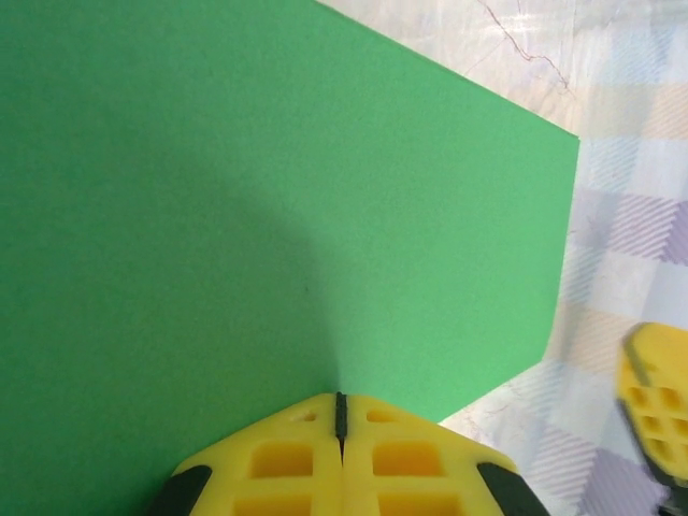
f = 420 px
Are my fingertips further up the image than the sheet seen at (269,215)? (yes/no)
No.
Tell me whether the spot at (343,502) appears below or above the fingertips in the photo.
The spot at (343,502) appears below the fingertips in the photo.
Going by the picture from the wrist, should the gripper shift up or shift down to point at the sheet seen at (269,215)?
Move the hand up.
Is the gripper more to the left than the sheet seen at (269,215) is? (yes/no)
No.
